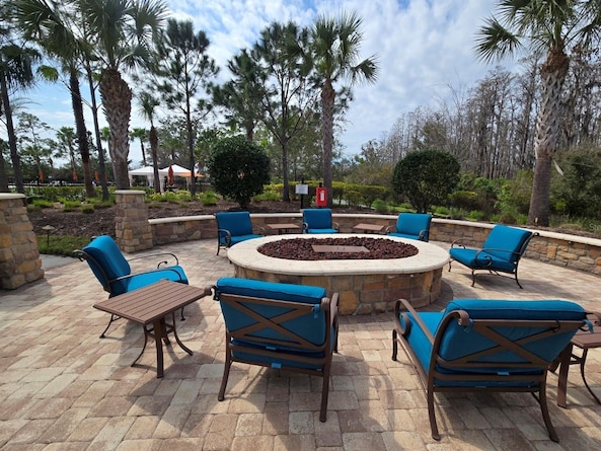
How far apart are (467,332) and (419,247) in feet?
10.2

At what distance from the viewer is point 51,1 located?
22.1ft

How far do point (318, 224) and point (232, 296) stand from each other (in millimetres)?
4849

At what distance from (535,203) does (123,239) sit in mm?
9677

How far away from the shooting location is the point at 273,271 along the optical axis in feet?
10.8

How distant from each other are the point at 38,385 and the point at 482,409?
3.25 meters

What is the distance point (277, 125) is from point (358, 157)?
14.5 meters

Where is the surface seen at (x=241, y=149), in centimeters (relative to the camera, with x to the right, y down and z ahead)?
(-181, -236, 873)

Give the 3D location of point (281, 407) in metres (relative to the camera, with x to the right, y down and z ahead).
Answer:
(-0.13, 1.24, 1.91)

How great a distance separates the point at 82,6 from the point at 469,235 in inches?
412

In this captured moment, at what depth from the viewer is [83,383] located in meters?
2.18

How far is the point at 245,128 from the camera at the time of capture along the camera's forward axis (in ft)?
49.9

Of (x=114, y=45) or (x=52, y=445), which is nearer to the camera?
(x=52, y=445)

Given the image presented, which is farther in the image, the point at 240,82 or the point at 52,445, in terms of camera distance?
the point at 240,82

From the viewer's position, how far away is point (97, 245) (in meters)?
2.98

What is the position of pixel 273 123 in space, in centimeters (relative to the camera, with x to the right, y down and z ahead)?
(-117, -447, 1226)

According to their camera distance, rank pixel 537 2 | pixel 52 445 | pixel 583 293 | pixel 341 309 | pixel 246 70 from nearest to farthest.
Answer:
pixel 52 445 → pixel 341 309 → pixel 583 293 → pixel 537 2 → pixel 246 70

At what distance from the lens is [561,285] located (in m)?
4.23

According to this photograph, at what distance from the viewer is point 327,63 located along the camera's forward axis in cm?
873

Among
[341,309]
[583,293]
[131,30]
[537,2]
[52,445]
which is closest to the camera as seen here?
[52,445]

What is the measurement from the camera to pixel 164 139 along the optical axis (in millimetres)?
26317

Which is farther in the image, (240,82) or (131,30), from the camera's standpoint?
(240,82)

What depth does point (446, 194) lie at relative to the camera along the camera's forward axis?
8.30m
